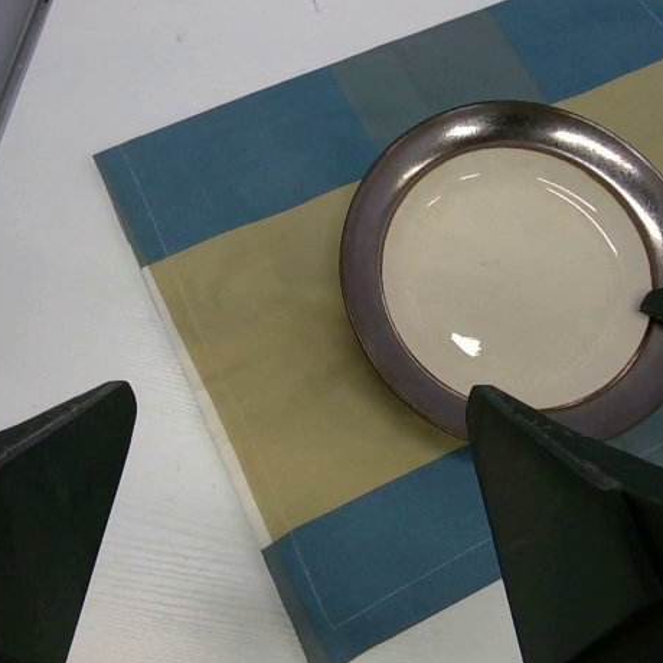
(1) Should the gripper move to the right or to the left in order to line up with the plate at <510, 234>?
1. left
2. right
Solution: 2. right
(2) Looking at the picture, is the placemat at <361, 497> to the right or to the left of the fingertips?
1. left
2. right
Solution: 2. right
(3) Down or up in the picture: which way must the plate at <510, 234> go to end up at the placemat at <361, 497>?
1. up
2. down
Solution: 2. down
